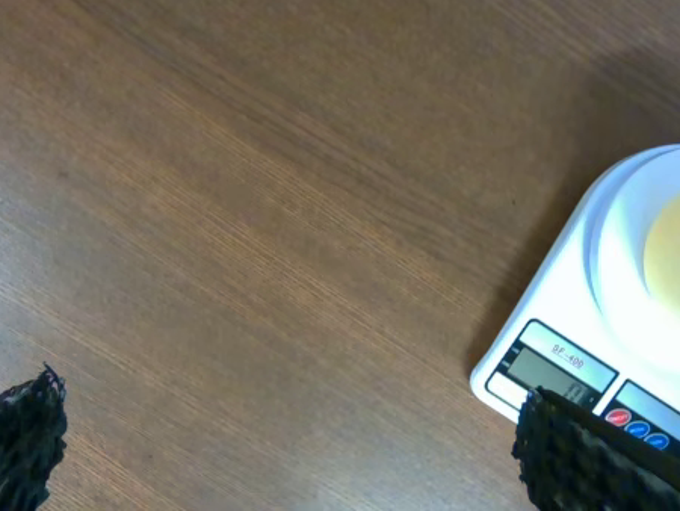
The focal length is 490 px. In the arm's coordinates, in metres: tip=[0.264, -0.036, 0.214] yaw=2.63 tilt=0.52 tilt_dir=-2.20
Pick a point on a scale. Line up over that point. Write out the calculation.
Scale: at (593, 343)
Going straight down, the gripper lands at: (275, 312)
Error right in the image ≈ 0.199 m
Error up in the image ≈ -0.018 m
Image right, in the arm's axes = (cos(yaw), sin(yaw)) = (cos(2.63), sin(2.63)) = (-0.872, 0.490)
Image up, in the arm's axes = (-sin(yaw), cos(yaw)) = (-0.490, -0.872)
Move = error right × image right + error up × image up = 0.199 × (-0.872, 0.490) + (-0.018) × (-0.490, -0.872) = (-0.165, 0.113) m
Goal = tip + move = (0.264, -0.036) + (-0.165, 0.113) = (0.099, 0.077) m
Distance to move = √((-0.165)² + 0.113²) = 0.200 m
Lined up before moving (within 0.02 m)? 0.200 ≥ 0.02, so no
